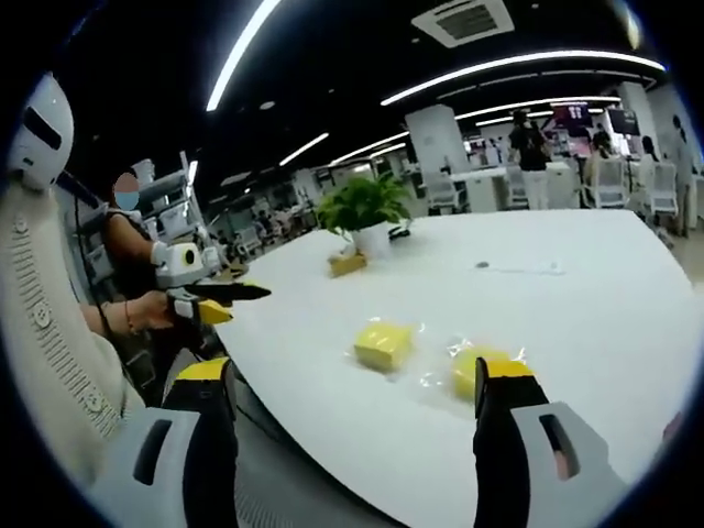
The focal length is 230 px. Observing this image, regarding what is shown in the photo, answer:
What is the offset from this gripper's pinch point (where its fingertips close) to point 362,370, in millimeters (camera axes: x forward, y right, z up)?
(249, 4, -137)

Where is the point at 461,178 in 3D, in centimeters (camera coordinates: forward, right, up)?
(292.9, 153.7, 117.0)

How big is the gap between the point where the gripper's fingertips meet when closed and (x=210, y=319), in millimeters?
213

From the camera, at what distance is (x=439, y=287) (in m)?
0.552

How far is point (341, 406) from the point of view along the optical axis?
1.022 feet

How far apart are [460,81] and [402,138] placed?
2.171 m

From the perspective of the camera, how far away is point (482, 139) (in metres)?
4.648

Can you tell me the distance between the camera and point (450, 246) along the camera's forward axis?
0.769 m

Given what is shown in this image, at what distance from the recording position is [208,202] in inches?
192.04

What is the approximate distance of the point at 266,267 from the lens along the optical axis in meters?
1.370

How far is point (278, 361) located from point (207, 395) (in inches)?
17.60

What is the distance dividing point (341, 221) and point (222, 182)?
217.63 inches

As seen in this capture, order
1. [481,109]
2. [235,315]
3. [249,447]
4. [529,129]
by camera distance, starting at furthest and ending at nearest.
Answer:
[481,109] > [529,129] > [235,315] > [249,447]

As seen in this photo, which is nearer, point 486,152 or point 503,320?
point 503,320

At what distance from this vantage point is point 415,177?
5.246 meters

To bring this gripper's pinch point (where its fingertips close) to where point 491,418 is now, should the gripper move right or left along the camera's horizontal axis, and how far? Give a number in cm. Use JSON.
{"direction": "right", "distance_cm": 3.7}

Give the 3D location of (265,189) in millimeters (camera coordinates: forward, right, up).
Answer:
(5283, -2181, 1754)

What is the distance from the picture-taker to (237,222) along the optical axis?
5.167m

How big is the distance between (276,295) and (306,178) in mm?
5152

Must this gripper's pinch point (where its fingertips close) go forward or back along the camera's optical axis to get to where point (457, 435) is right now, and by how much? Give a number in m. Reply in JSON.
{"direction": "forward", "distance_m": 0.076}

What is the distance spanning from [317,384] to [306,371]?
5.0 cm

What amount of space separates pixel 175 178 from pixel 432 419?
8.573 feet

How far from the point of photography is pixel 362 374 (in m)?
0.368

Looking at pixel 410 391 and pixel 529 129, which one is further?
pixel 529 129

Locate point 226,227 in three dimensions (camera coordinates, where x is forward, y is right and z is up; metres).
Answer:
(5.088, -3.151, 0.826)

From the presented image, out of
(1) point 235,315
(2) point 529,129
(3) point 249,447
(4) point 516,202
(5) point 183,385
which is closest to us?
(5) point 183,385

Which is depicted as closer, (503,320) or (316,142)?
(503,320)
